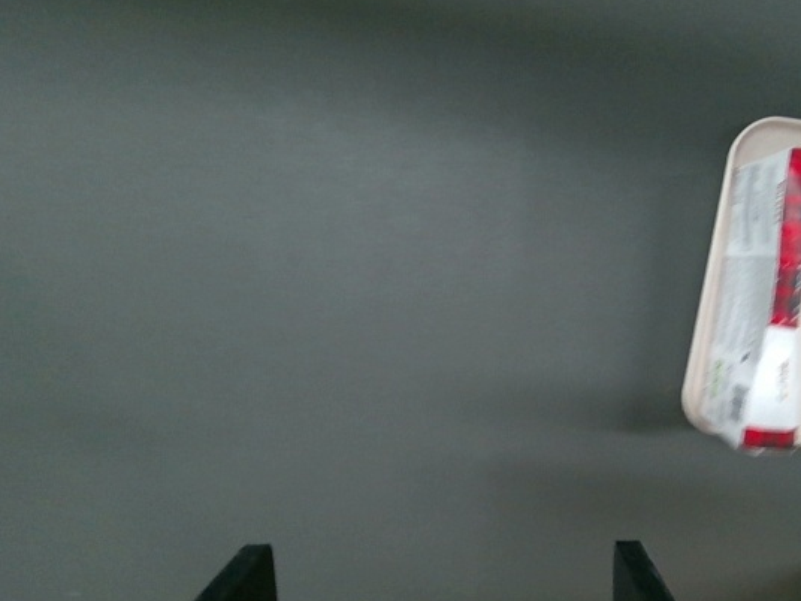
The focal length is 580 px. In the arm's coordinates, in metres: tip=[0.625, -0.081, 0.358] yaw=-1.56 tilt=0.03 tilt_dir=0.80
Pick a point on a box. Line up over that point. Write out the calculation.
Box: at (770, 304)
Where the gripper would land: (475, 364)
Error right in the image ≈ 0.217 m
Error up in the image ≈ 0.054 m
Image right, in the arm's axes = (cos(yaw), sin(yaw)) = (cos(-1.56), sin(-1.56)) = (0.011, -1.000)
Image up, in the arm's axes = (-sin(yaw), cos(yaw)) = (1.000, 0.011)
Move = error right × image right + error up × image up = 0.217 × (0.011, -1.000) + 0.054 × (1.000, 0.011) = (0.056, -0.216) m
Target = tip + move = (0.625, -0.081) + (0.056, -0.216) = (0.681, -0.297) m
Distance to move = √(0.056² + (-0.216)²) = 0.223 m
Lined up before the move (within 0.02 m)? 0.223 ≥ 0.02, so no
